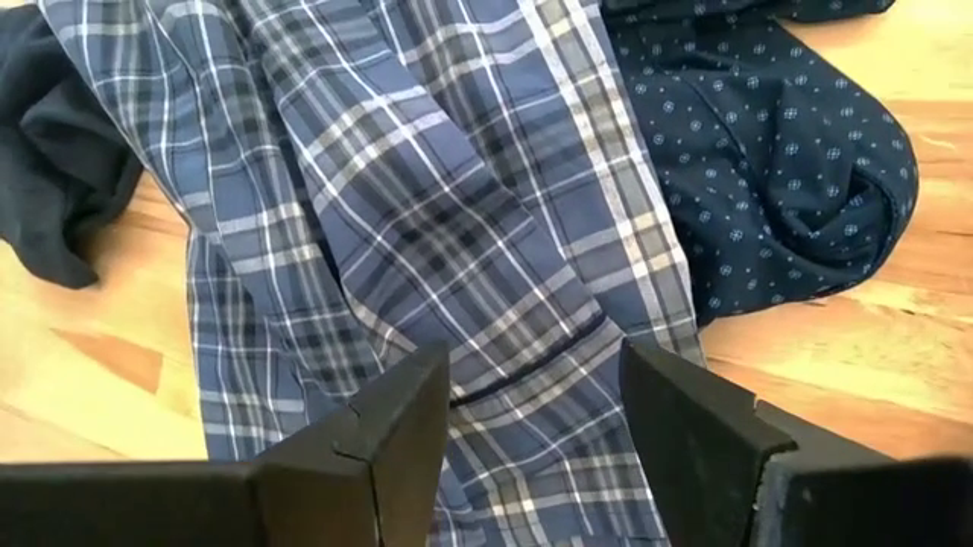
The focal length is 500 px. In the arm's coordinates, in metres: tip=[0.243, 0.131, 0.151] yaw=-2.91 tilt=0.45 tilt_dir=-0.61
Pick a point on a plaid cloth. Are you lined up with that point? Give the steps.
Plaid cloth: at (389, 146)
Where the gripper would land: (597, 308)
Error right in the picture ≈ -0.080 m
Error up in the picture ≈ 0.068 m
Picture right, in the arm's axes = (cos(yaw), sin(yaw)) = (cos(-2.91), sin(-2.91)) = (-0.973, -0.230)
Picture up, in the arm's axes = (-sin(yaw), cos(yaw)) = (0.230, -0.973)
Move = error right · picture right + error up · picture up = -0.080 · (-0.973, -0.230) + 0.068 · (0.230, -0.973) = (0.093, -0.048) m
Goal = tip + move = (0.243, 0.131) + (0.093, -0.048) = (0.336, 0.083) m
Length of the move = √(0.093² + (-0.048)²) = 0.105 m
Lined up (within 0.02 m)? 0.105 ≥ 0.02, so no
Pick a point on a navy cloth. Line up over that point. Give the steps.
Navy cloth: at (782, 151)
Where the gripper would land: (597, 308)
Error right in the picture ≈ 0.082 m
Error up in the picture ≈ 0.073 m
Picture right, in the arm's axes = (cos(yaw), sin(yaw)) = (cos(-2.91), sin(-2.91)) = (-0.973, -0.230)
Picture up, in the arm's axes = (-sin(yaw), cos(yaw)) = (0.230, -0.973)
Move = error right · picture right + error up · picture up = 0.082 · (-0.973, -0.230) + 0.073 · (0.230, -0.973) = (-0.063, -0.090) m
Goal = tip + move = (0.243, 0.131) + (-0.063, -0.090) = (0.180, 0.041) m
Length of the move = √((-0.063)² + (-0.090)²) = 0.110 m
Lined up before the move (within 0.02 m)? 0.110 ≥ 0.02, so no
